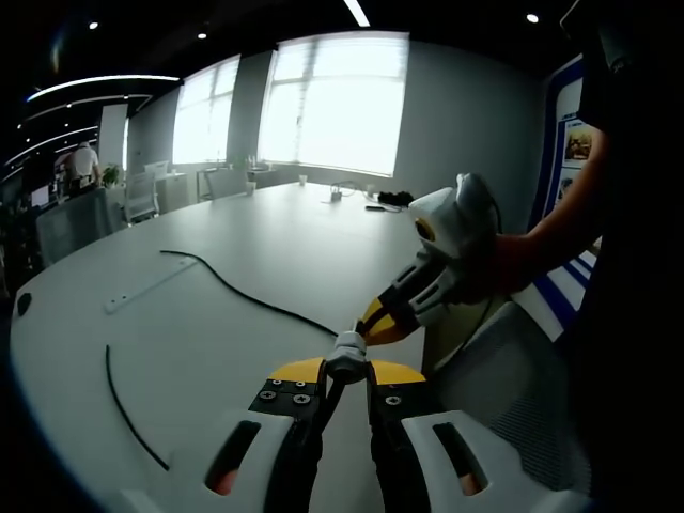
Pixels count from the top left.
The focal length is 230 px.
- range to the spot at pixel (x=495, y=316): 25.5 cm.
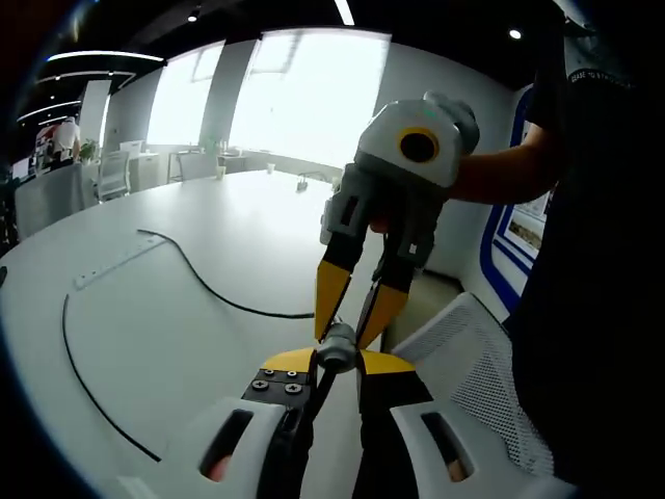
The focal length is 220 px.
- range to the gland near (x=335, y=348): 11.1 cm.
